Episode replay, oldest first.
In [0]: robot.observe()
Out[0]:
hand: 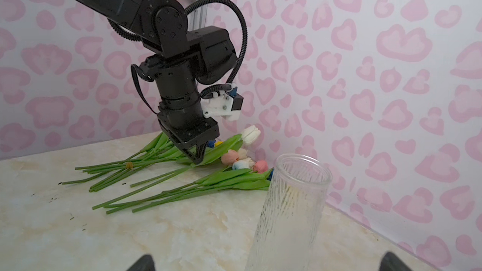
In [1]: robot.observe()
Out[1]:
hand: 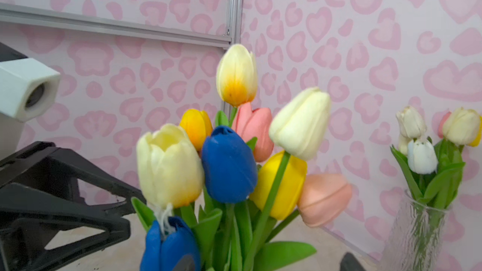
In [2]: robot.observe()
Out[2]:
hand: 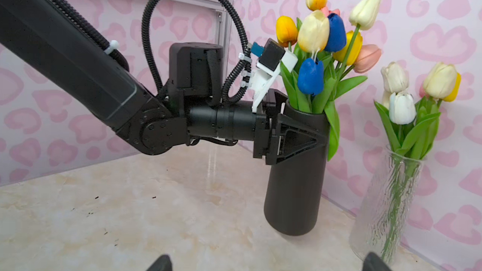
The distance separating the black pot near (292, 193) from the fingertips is 31.6 cm.
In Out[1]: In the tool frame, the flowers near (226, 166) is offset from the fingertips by 2.0 cm to the left, 0.4 cm up and 5.5 cm forward.
